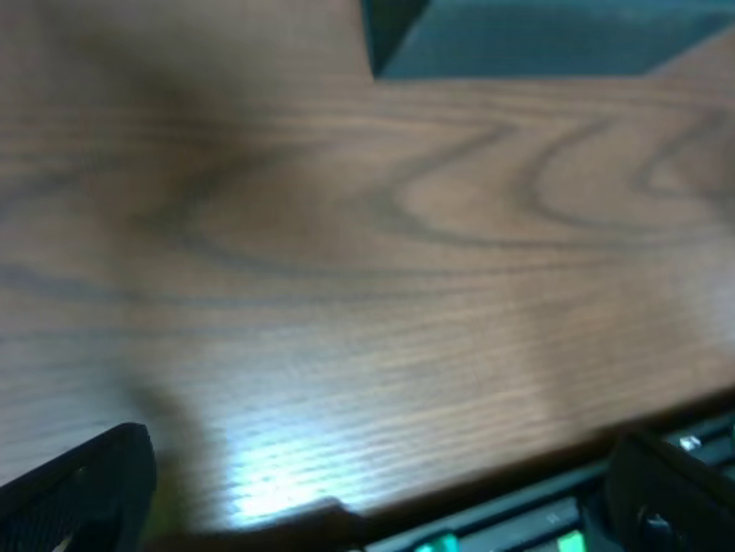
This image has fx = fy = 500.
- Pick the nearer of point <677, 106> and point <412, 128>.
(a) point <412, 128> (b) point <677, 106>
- a
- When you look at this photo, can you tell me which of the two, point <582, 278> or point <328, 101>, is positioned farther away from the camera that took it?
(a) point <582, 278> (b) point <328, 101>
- a
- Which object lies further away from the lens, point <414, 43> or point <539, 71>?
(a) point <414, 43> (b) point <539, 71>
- b
